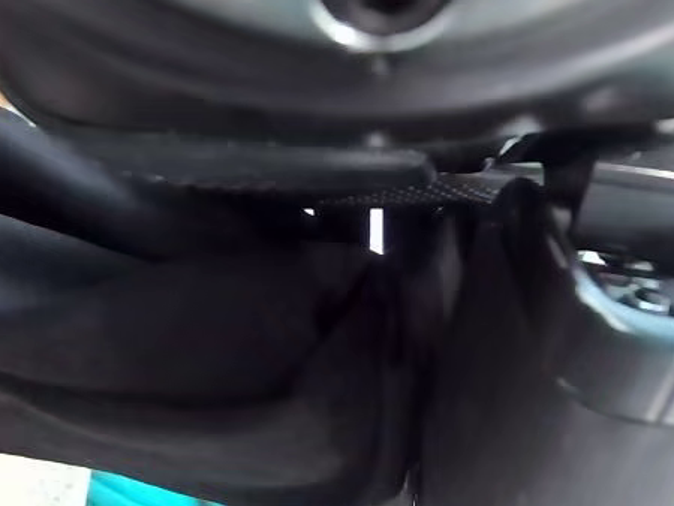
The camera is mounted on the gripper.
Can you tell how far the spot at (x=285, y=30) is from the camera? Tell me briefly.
4 cm, roughly.
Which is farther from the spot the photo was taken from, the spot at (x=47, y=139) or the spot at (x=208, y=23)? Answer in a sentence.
The spot at (x=47, y=139) lies farther out.
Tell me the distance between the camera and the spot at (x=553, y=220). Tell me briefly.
About 5 cm from the camera.
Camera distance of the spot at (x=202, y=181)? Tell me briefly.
7 cm from the camera.
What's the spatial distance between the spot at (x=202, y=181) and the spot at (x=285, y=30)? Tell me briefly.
Around 3 cm.
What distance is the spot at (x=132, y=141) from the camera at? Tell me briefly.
Approximately 6 cm.
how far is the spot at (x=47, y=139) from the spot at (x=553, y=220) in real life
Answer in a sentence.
My estimate is 9 cm.
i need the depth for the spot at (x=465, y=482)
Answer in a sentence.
I'd estimate 6 cm.
